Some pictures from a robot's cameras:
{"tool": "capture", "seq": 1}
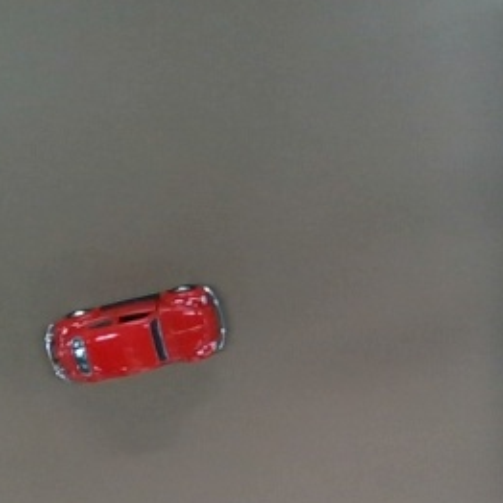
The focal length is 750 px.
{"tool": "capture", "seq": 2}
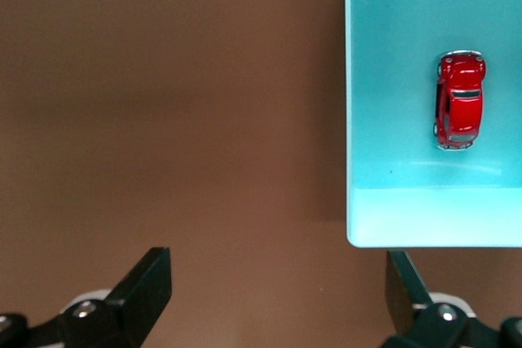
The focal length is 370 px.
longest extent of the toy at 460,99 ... 110 millimeters.
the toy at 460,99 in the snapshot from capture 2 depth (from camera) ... 385 millimeters.
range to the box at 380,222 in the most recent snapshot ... 402 millimeters.
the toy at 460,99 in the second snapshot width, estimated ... 46 millimeters.
